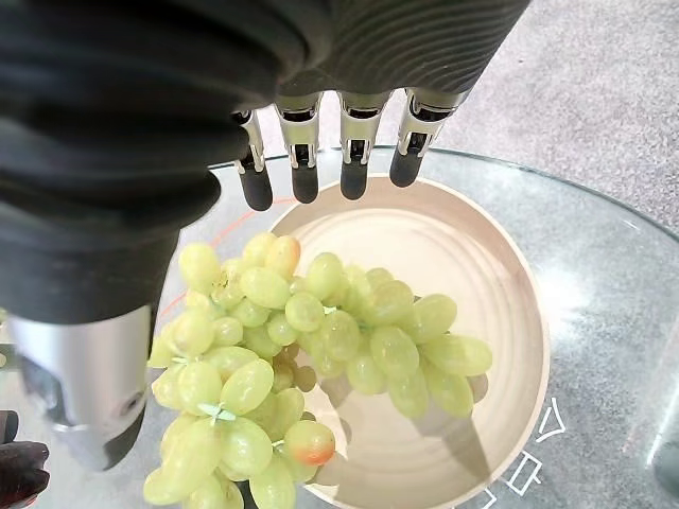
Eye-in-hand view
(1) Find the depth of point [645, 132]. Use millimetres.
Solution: about 525mm
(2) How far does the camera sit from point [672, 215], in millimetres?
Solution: about 482mm
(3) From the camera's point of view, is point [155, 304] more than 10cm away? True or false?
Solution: false
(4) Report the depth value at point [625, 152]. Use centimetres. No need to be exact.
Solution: about 53cm
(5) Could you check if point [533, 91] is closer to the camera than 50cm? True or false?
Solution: false
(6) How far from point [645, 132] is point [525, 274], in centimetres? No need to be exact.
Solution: about 57cm
